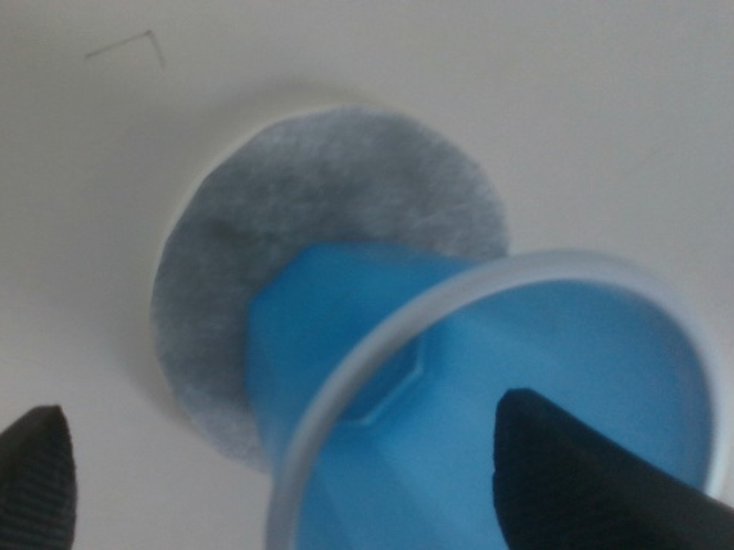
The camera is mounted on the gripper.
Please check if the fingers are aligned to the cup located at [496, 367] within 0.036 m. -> no
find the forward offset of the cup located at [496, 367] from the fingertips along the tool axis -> Roughly 7.1 cm ahead of the tips.
